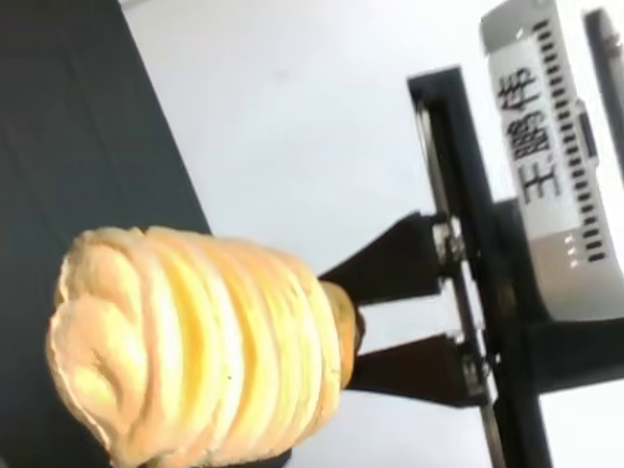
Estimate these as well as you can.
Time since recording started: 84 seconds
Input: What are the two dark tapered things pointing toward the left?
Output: Gripper fingers
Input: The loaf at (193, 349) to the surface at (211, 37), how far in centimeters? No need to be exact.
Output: 65 centimetres.
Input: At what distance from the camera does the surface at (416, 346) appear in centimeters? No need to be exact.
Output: 28 centimetres.
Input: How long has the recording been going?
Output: The recording has been going for 84 seconds.
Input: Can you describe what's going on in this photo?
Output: A gripper with two black fingers is at the narrow end of a ridged, golden-yellow item that looks like a spiral pastry. Behind it are a bright white surface and a dark area on the left. A pale device with a handwritten label sits at the upper right.
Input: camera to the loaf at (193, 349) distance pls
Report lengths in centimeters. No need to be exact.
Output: 20 centimetres.
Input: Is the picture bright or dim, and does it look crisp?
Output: It is brightly lit, with a washed-out background and a slightly soft look.
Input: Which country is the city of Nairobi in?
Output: Kenya
